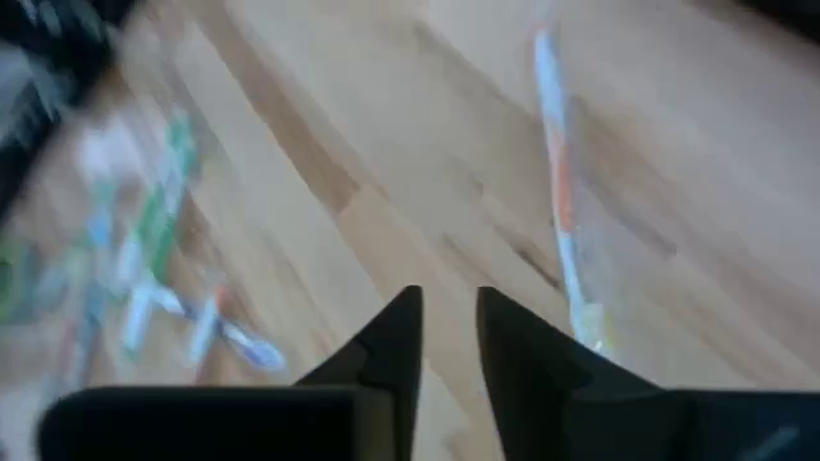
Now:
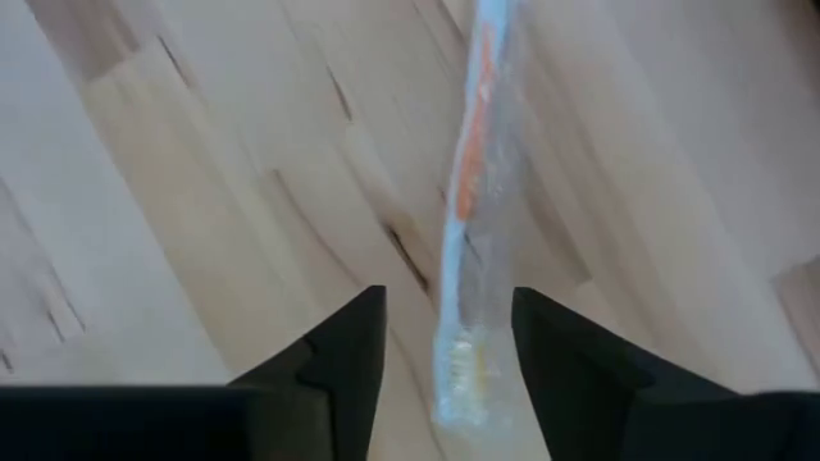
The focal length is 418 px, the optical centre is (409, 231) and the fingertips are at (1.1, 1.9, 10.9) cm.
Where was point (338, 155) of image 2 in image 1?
[480, 215]
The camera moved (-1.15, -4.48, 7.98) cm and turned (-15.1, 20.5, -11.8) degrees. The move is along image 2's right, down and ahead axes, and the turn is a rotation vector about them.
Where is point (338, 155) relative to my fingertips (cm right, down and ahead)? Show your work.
In image 1: (480, 215)
Lens distortion: small
Corrected for the turn = (480, 215) rotated by (15.1, -20.5, 11.8) degrees = (343, 100)
Shift in y = 100 - 155 = -55 px
Pixels from centre = 100 - 231 = -131 px
Depth = (focal length * move down - pixels from centre * move ahead) / shift = (418 * (-4.48) - (-131) * 7.98) / (-55) = (-1872.64 - (-1045.38)) / (-55) = -827.26 / (-55) = 15.0 cm
Right of the camera = (x - centre x) * depth / focal length = (338 - 409) * 15.0 / 418 = -2.5 cm
Down from the camera = (y - centre y) * depth / focal length = (155 - 231) * 15.0 / 418 = -2.7 cm
Offset = (right, down, depth) - fingertips = (-2.5, -2.7, 15.0) - (1.1, 1.9, 10.9) = (-3.6, -4.6, 4.1) cm
Between the fingers? no
